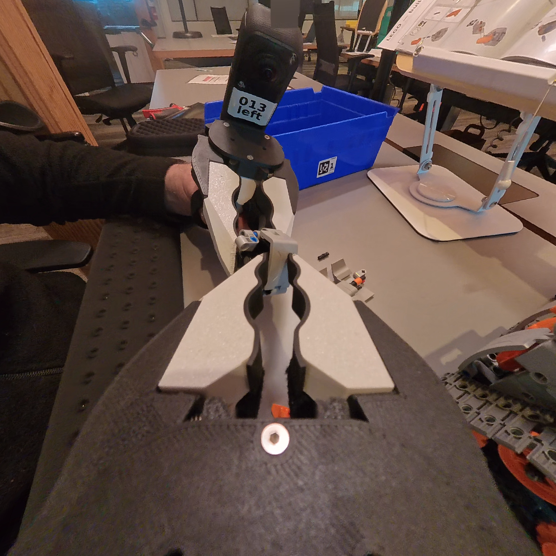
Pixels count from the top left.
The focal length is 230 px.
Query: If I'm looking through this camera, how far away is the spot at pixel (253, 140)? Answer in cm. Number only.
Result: 22.1
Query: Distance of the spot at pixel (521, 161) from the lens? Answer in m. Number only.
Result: 1.857
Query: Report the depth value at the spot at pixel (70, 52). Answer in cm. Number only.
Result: 166.4
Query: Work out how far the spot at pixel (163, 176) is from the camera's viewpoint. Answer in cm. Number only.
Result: 29.0
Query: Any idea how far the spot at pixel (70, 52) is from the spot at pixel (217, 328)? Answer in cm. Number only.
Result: 269.7
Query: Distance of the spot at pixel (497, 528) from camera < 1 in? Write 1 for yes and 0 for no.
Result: 0
